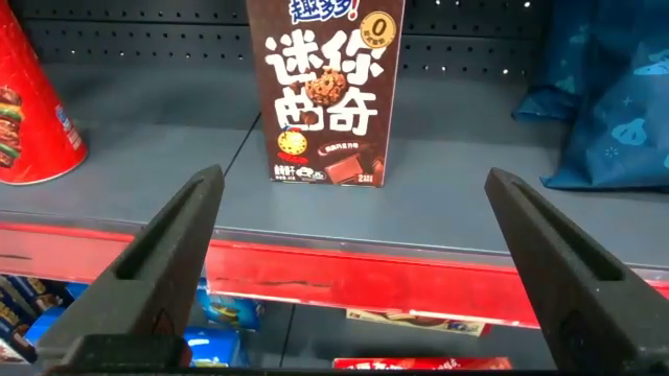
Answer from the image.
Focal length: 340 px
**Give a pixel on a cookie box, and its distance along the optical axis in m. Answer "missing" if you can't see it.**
(x=326, y=94), 0.225 meters

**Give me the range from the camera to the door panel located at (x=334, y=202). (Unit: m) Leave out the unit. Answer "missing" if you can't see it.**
missing

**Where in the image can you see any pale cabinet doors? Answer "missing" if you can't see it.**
missing

